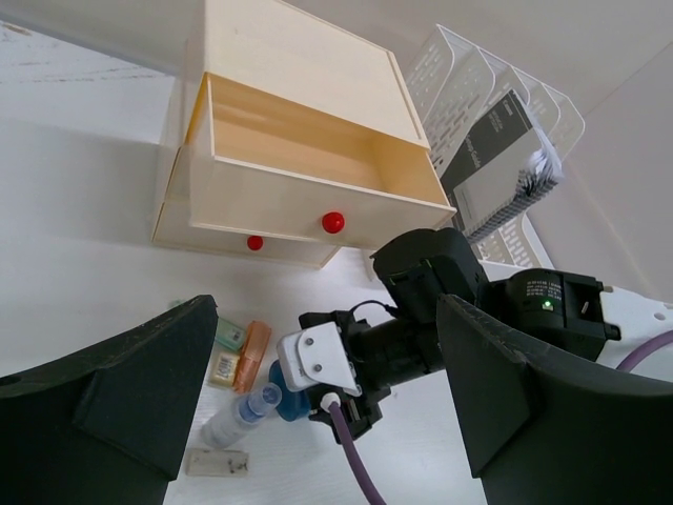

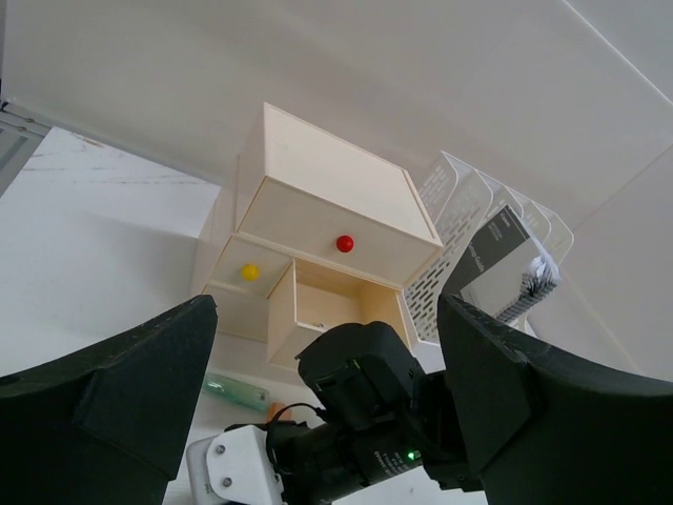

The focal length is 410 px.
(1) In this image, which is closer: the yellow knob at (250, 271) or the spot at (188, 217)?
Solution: yellow knob at (250, 271)
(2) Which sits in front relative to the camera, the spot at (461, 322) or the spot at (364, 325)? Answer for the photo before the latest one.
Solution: spot at (461, 322)
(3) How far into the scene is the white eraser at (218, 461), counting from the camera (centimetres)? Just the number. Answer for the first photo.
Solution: 38.0
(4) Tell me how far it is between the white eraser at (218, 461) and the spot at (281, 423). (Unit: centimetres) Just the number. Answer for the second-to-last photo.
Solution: 7.7
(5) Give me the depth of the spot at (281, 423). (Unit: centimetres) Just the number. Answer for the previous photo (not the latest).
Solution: 43.7
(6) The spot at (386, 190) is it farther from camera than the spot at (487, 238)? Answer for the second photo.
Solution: no
